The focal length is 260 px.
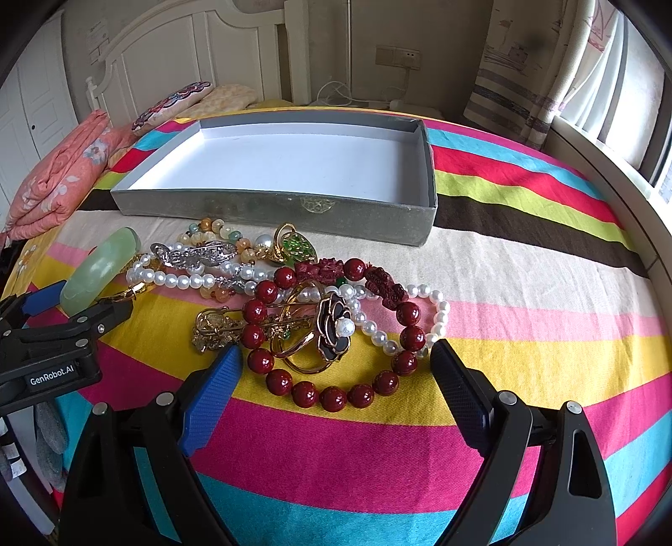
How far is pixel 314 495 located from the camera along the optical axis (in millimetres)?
79

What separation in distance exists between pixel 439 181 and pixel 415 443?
0.207 metres

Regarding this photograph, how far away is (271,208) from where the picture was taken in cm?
15.6

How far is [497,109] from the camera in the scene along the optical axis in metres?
0.509

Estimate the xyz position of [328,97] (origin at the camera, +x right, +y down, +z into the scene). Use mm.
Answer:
(-36, -702, 829)

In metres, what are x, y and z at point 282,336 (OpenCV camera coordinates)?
(-0.026, 0.027, 0.116)

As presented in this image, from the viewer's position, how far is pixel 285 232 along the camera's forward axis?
0.486 feet

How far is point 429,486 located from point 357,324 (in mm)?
86

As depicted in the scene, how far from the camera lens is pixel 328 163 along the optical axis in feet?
0.726

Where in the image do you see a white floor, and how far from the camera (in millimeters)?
(287, 162), 224 millimeters

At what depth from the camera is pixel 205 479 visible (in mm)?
79

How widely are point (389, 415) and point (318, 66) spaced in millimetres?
1123

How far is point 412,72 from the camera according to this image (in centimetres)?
73.0

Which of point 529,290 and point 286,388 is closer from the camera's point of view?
point 286,388

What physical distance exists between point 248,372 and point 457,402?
92 millimetres

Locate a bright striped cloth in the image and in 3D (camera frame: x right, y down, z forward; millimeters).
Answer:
(525, 294), at (122, 11, 137)

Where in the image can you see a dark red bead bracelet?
(332, 332)

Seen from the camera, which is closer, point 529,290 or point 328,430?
point 328,430

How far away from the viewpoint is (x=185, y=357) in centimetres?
11.6

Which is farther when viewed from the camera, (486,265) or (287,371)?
(486,265)
